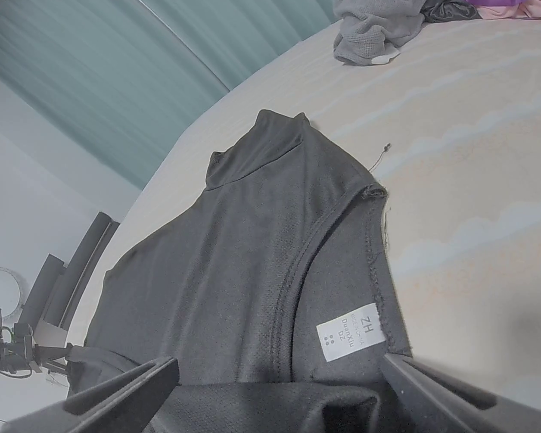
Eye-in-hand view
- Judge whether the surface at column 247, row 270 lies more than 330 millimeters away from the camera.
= No
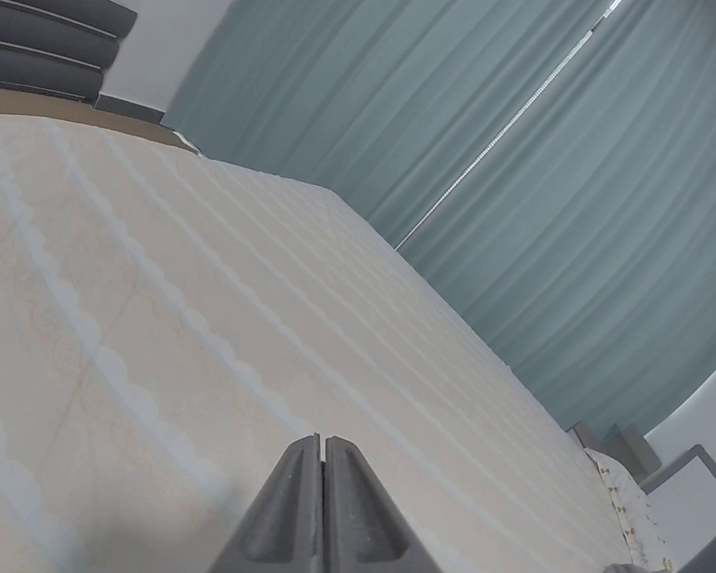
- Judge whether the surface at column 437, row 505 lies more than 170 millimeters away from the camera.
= Yes
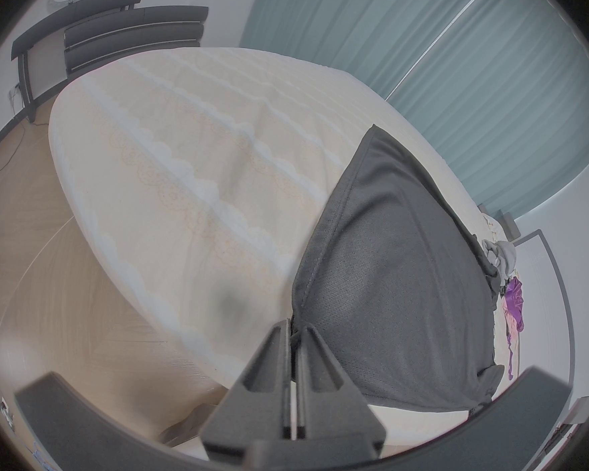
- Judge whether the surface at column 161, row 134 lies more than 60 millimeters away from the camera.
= Yes
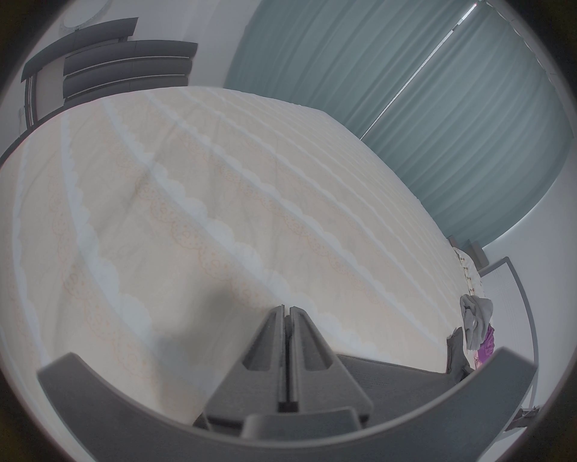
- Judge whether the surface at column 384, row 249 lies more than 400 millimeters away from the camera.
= No
